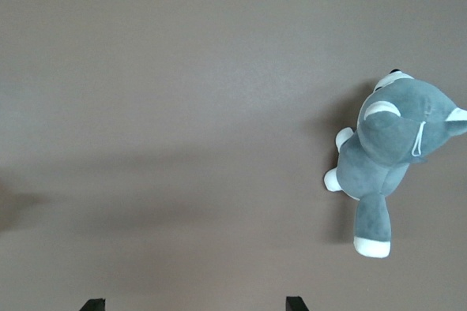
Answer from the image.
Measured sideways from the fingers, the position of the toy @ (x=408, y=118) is 25.2cm to the right.
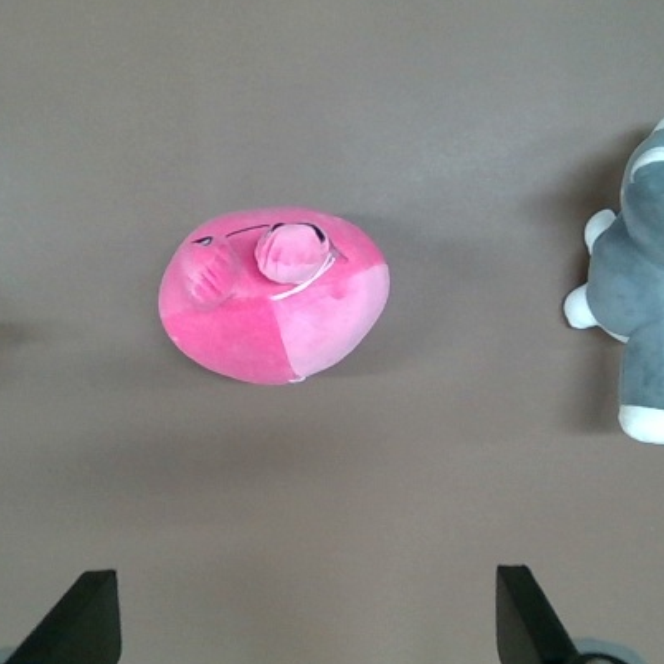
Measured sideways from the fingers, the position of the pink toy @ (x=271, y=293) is 4.4cm to the left.
